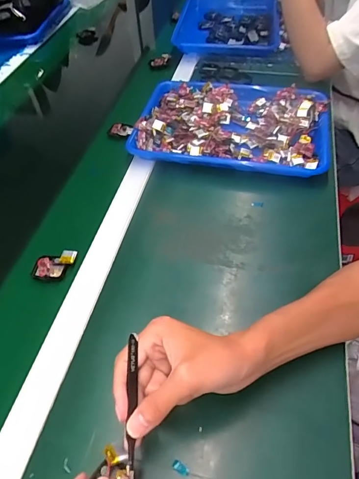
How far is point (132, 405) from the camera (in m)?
0.32
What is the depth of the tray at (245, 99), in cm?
69.6
